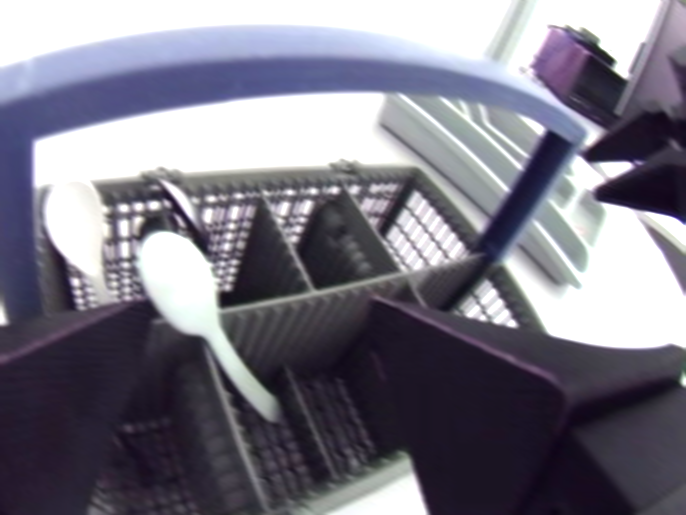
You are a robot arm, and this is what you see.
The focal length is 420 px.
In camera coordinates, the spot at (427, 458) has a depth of 8.6 cm.
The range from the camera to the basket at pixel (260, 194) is 19.9 cm.
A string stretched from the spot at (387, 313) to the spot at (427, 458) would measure 4.0 cm.
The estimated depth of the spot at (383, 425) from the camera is 22.4 cm.
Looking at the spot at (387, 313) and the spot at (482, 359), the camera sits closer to the spot at (482, 359).
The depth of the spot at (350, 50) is 7.2 cm.
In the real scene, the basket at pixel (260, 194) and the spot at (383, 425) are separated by 14.5 cm, point to point.
